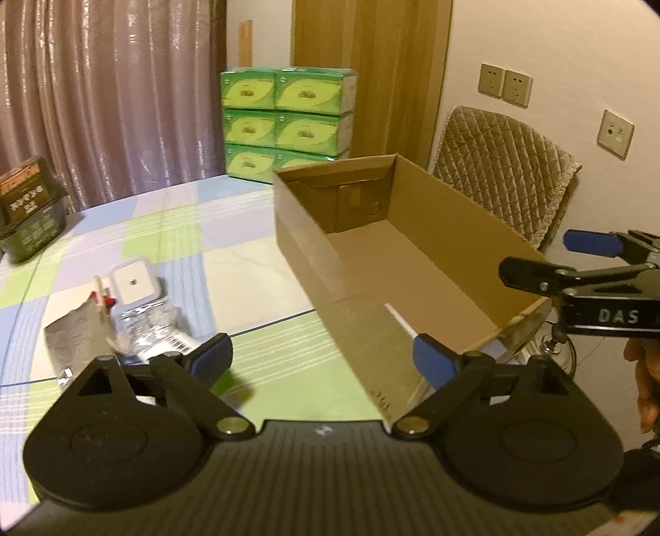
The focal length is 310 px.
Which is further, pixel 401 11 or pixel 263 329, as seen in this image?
pixel 401 11

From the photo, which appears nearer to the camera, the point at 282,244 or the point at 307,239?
the point at 307,239

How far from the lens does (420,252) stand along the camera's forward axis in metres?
0.49

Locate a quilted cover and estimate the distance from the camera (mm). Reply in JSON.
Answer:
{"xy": [503, 165], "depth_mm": 665}

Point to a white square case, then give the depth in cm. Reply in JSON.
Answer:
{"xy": [133, 283], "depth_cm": 35.3}

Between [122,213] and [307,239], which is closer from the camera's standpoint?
[307,239]

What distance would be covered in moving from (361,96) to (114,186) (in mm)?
1252

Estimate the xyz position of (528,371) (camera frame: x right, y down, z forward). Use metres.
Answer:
(0.062, 0.033, 0.075)

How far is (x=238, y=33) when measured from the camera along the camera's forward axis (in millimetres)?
871

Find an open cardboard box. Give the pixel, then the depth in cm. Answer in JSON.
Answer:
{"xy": [305, 248], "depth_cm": 34.8}

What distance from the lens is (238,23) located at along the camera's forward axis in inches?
33.89

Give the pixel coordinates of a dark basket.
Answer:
(29,210)

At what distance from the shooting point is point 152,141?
4.053ft

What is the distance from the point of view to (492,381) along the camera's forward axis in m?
0.08

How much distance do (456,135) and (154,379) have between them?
2.984 feet

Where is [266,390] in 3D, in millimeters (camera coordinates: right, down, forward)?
(-60, 133, 300)

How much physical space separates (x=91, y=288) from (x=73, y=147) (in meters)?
1.16

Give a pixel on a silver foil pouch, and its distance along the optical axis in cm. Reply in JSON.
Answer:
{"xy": [76, 336], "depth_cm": 25.5}

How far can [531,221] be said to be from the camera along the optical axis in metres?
0.62

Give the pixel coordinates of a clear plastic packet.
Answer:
(149, 326)

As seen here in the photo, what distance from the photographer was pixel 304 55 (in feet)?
1.94

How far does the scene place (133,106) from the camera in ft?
3.58

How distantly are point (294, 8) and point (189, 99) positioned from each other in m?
0.91
